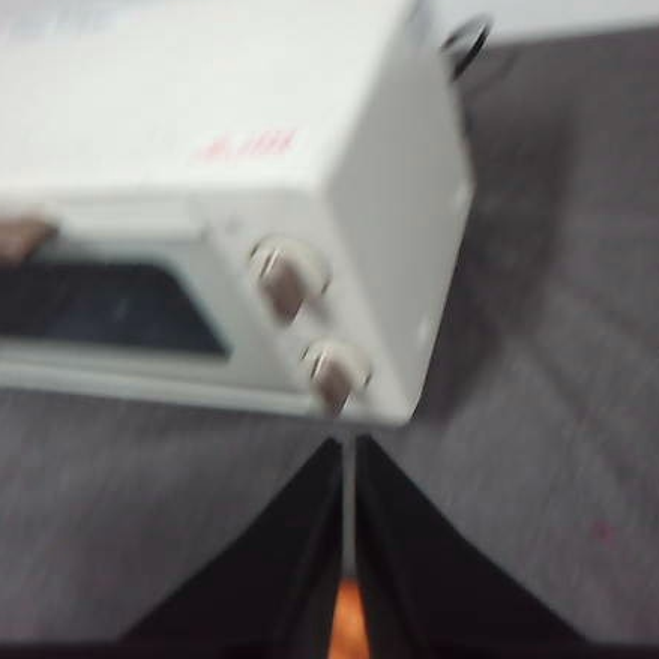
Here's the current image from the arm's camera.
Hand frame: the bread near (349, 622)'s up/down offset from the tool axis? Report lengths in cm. Around 18.3 cm down, I think.
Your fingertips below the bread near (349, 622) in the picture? No.
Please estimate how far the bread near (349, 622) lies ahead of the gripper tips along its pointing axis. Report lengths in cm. About 13.5 cm, forward only.
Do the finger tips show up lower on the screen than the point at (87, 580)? No.
